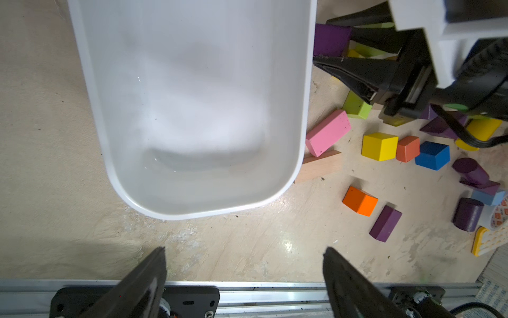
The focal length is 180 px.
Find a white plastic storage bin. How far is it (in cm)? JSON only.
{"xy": [196, 72], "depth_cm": 18.2}
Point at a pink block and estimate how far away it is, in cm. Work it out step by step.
Position in the image: (332, 128)
Endpoints: (308, 148), (347, 116)
Size in the image = √((347 - 308)² + (148 - 116)²) = 50 px
Real size ≈ 6.2 cm
Distance from the camera = focal length · real size / size in the image = 180 · 6.2 / 50 = 22.3 cm
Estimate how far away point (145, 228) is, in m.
0.21
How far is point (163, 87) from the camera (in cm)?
17.9
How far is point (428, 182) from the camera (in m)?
0.33
